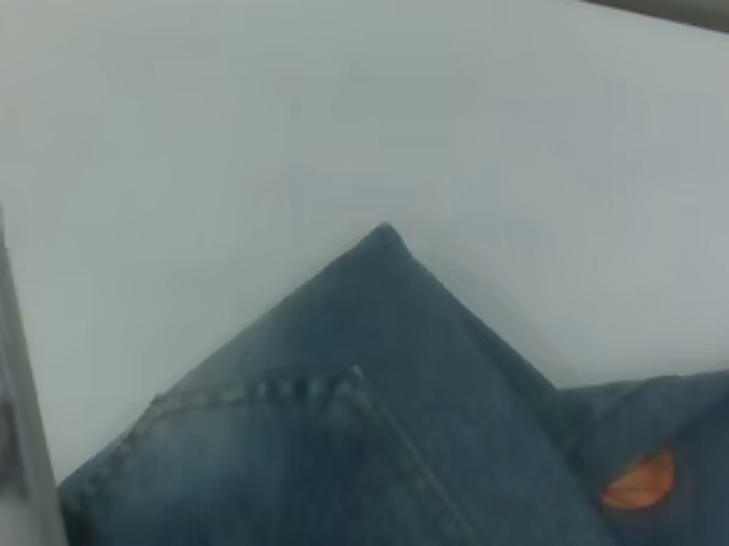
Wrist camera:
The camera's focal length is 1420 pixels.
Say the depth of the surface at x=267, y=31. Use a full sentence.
The camera sees the surface at x=267, y=31 at a depth of 56.1 cm.

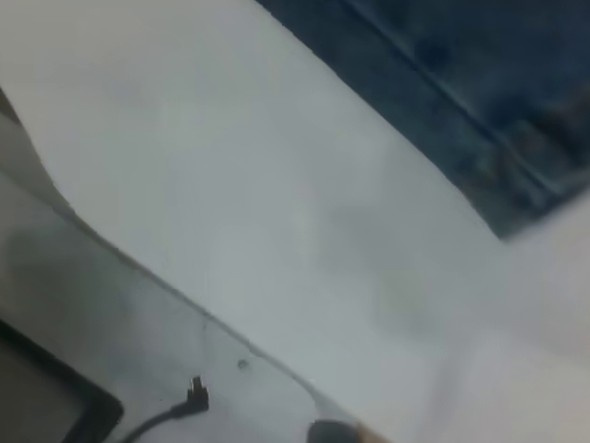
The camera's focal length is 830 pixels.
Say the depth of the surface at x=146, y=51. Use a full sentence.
The camera sees the surface at x=146, y=51 at a depth of 23.2 cm.

